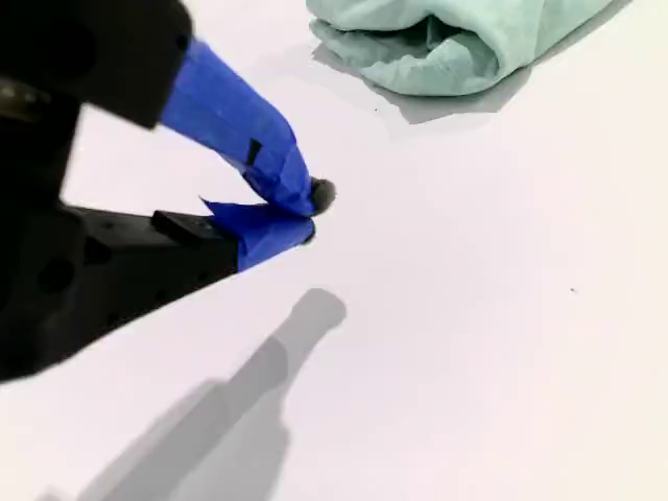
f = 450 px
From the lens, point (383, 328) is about 5.8 in away.
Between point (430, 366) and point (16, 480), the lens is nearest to point (430, 366).
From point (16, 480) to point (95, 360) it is 1.9 in.
